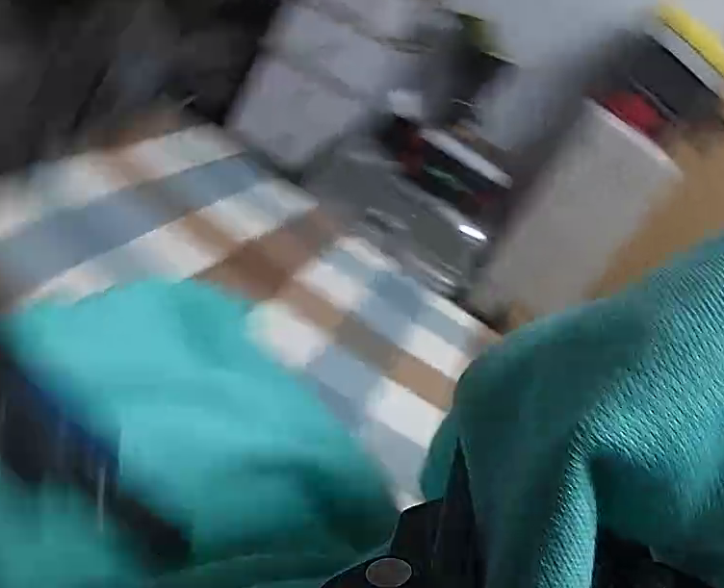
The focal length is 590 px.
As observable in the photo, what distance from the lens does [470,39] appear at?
160.2 cm

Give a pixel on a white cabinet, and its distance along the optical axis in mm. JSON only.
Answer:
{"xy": [591, 204], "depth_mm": 1445}

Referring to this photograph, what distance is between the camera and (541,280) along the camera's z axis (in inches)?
61.15

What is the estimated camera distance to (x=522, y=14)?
1.732m

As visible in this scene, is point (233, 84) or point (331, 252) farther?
point (233, 84)

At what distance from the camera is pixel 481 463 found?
0.319 ft

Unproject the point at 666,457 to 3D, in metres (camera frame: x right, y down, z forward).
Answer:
(0.041, 0.023, 0.071)

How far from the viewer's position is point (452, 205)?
4.490 feet

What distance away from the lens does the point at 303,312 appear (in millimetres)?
558

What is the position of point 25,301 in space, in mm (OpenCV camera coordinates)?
(-243, 5, 374)

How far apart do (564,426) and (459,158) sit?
1.319 meters

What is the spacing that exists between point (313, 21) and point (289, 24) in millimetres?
71

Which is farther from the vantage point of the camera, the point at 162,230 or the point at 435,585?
the point at 162,230

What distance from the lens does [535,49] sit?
176.3 centimetres

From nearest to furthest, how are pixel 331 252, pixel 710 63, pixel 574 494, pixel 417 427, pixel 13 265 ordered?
pixel 574 494, pixel 13 265, pixel 417 427, pixel 331 252, pixel 710 63

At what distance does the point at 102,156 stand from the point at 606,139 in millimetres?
1219

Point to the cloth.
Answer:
[199,406]

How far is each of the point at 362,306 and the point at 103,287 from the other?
0.278 metres

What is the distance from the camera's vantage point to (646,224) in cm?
183.9
